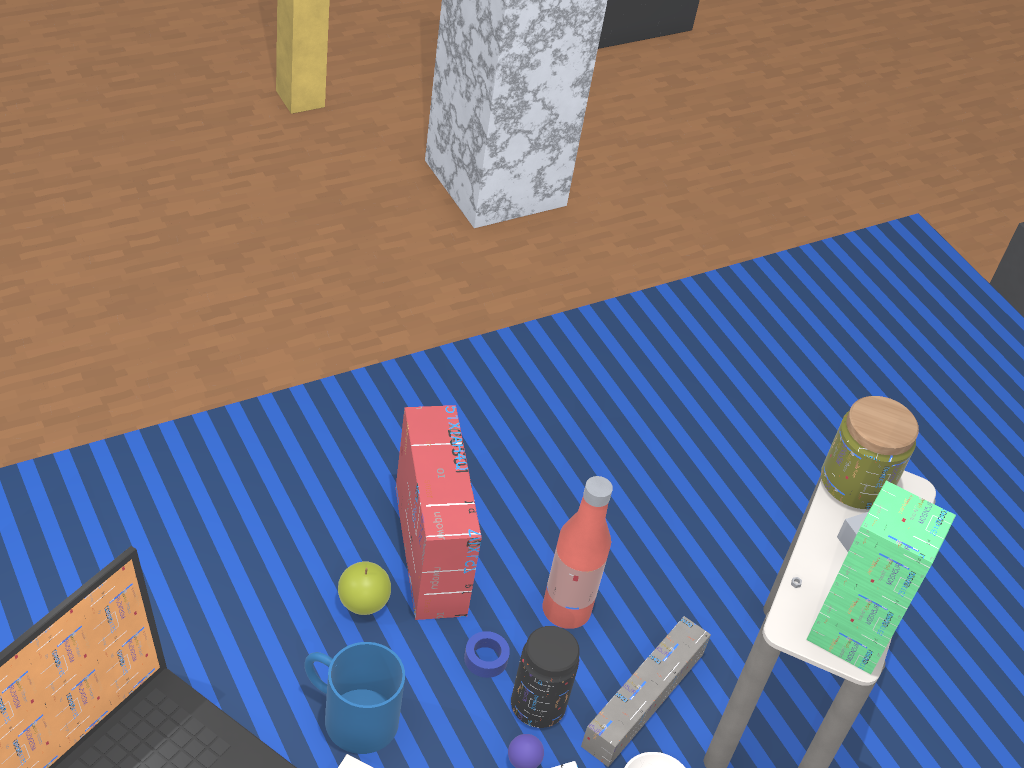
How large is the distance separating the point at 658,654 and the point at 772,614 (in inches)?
10.41

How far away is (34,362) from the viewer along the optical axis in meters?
2.877

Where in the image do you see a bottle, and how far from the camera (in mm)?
[580, 559], 1665 mm

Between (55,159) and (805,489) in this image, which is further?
(55,159)

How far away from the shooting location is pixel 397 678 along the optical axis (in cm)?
161.0

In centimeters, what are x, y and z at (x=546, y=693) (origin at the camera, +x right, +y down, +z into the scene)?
(3.8, 33.8, 160.6)

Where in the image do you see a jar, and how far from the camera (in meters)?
(869, 450), 1.514 meters

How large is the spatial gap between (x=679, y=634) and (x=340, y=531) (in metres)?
0.434

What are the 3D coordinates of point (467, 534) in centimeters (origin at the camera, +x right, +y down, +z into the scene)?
(-5.0, 16.8, 164.4)

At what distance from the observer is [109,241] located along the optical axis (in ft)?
10.305

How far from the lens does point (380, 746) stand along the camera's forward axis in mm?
1615

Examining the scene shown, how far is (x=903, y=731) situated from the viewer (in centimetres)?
172.3

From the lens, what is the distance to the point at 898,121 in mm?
3834

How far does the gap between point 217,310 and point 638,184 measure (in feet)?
3.526

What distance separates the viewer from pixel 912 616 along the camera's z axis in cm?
184.1

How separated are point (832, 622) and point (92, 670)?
75.8cm

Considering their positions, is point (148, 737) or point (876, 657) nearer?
point (876, 657)

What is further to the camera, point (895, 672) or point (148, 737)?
point (895, 672)

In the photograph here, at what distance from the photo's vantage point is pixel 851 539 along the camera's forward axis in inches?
59.89
